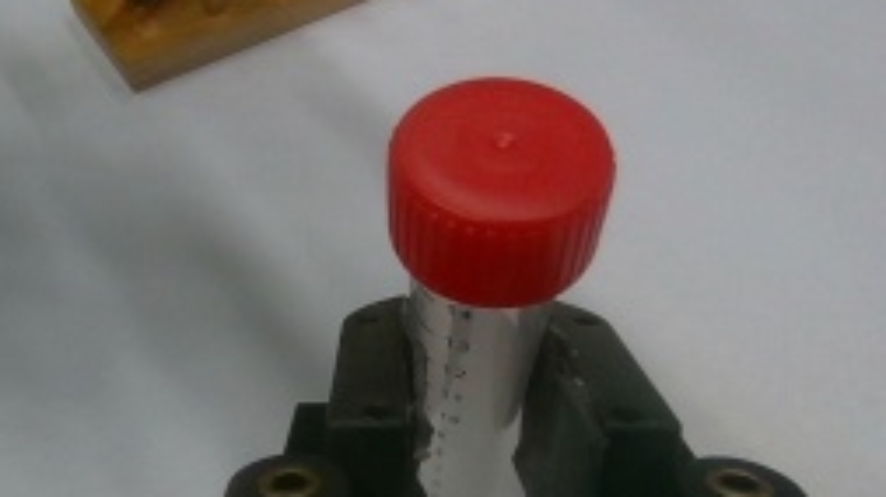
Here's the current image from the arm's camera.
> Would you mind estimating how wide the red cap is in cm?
1.6
